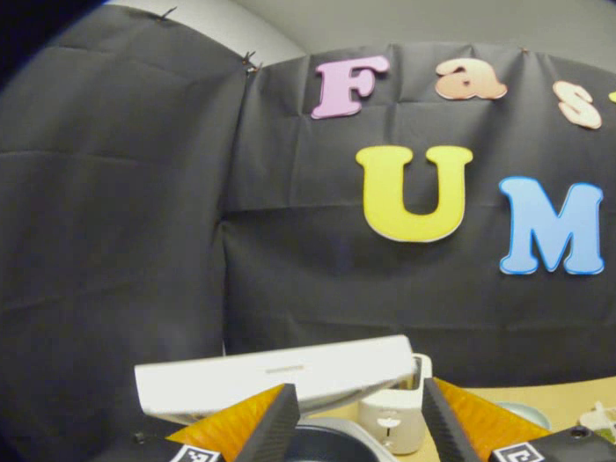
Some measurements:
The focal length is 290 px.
how about point [529, 162], is it farther than 27cm from the camera
Answer: yes
how about point [376, 184], is it farther than 50cm from the camera
Answer: yes
how about point [428, 81], is it farther than 50cm from the camera
Answer: yes
how about point [170, 260], is it farther than 40cm from the camera
Answer: yes
